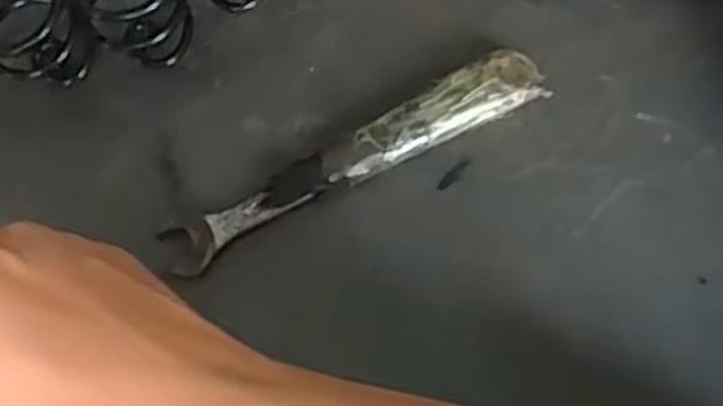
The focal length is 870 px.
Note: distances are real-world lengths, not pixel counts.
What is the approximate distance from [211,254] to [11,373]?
0.470 feet

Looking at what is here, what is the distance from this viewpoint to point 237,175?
36.6 centimetres

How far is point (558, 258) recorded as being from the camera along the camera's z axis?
354 mm

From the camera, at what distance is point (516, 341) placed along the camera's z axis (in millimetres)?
349

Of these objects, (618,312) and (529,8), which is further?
(529,8)

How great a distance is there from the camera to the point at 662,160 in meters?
0.37

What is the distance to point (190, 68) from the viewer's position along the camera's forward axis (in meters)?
0.37

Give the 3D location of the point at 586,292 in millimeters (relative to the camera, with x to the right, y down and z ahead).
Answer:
(88, 35, 349)

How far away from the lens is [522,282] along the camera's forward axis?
352 millimetres

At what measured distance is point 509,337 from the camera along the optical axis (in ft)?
1.15

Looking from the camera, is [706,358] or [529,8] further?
[529,8]

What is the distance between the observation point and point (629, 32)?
14.89 inches

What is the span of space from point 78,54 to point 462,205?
176mm

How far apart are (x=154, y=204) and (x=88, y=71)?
66mm

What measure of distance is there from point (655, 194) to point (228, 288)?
0.586 feet

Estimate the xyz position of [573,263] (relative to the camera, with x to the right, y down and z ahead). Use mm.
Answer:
(84, 24, 353)

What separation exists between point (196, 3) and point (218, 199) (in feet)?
0.29

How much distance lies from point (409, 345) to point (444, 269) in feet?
0.11

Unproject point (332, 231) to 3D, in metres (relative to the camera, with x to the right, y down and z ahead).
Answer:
(-0.012, 0.012, 0.365)

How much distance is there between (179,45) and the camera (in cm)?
36.3
